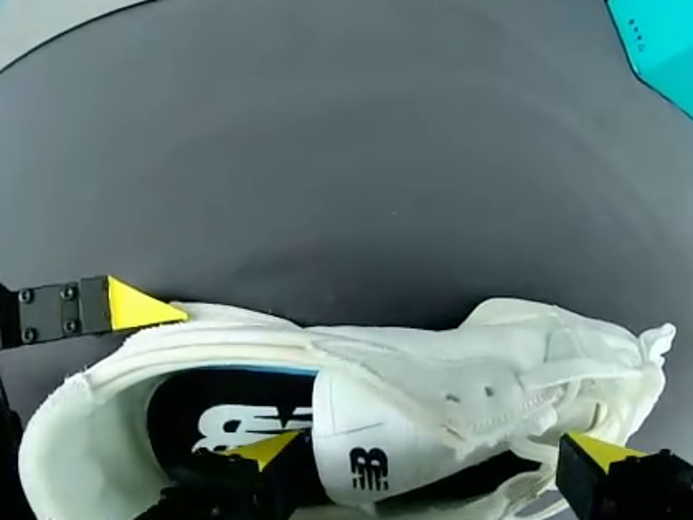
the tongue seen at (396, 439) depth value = 8.9 cm
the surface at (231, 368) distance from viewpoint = 12.5 cm
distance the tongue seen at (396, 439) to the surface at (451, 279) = 10.9 cm
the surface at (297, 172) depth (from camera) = 17.9 cm
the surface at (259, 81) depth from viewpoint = 18.4 cm
